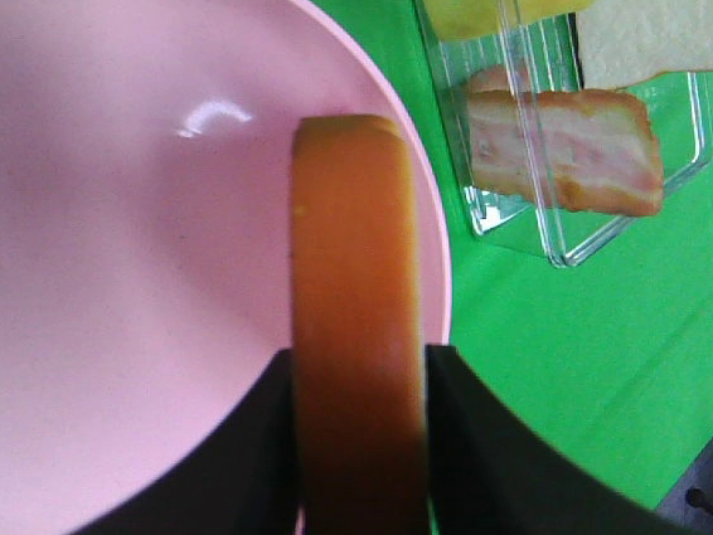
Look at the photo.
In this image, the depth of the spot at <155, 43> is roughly 167 mm.
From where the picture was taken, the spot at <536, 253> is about 252 mm away.
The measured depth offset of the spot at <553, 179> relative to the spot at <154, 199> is 45 mm.
